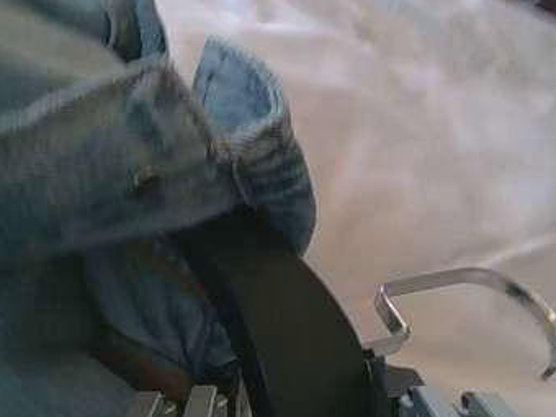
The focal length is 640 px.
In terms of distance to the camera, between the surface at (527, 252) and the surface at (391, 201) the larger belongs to the surface at (527, 252).
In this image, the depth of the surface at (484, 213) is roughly 50 cm.
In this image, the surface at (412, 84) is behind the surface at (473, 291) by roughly 16 cm.
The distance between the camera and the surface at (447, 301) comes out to 40 cm.
